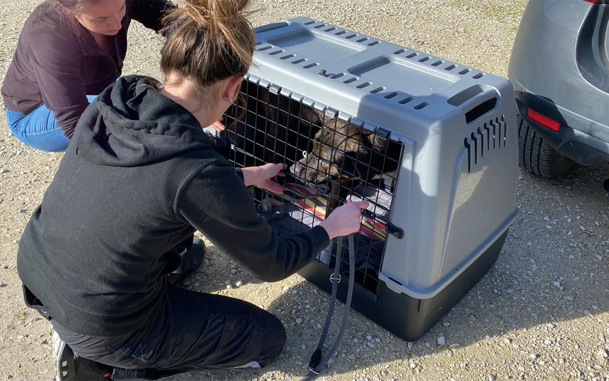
Along the camera's viewing axis, the black pants is 7 ft out.
